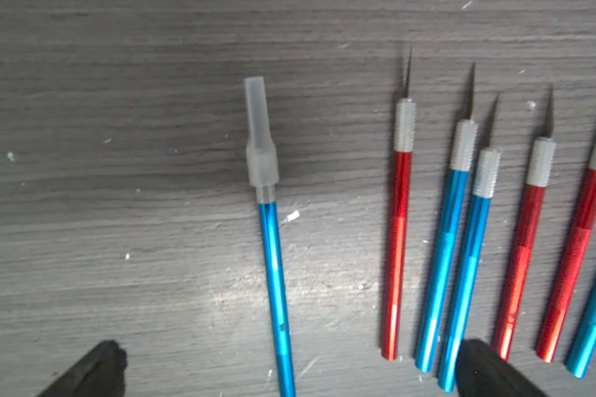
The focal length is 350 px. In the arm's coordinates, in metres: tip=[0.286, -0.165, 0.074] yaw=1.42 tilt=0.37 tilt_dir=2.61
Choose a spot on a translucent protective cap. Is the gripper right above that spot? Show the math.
Translucent protective cap: pixel (262, 156)
Spot straight below the gripper: (266, 277)
Gap right in the picture ~ -0.001 m
Gap up in the picture ~ 0.049 m
Picture right, in the arm's axes = (cos(yaw), sin(yaw)) = (cos(1.42), sin(1.42)) = (0.150, 0.989)
Picture up, in the arm's axes = (-sin(yaw), cos(yaw)) = (-0.989, 0.150)
Move = gap right * picture right + gap up * picture up = -0.001 * (0.150, 0.989) + 0.049 * (-0.989, 0.150) = (-0.049, 0.006) m
Target = tip + move = (0.286, -0.165) + (-0.049, 0.006) = (0.237, -0.159) m
Length of the move = sqrt((-0.049)**2 + 0.006**2) = 0.049 m
Lined up (within 0.02 m)? 0.049 >= 0.02, so no
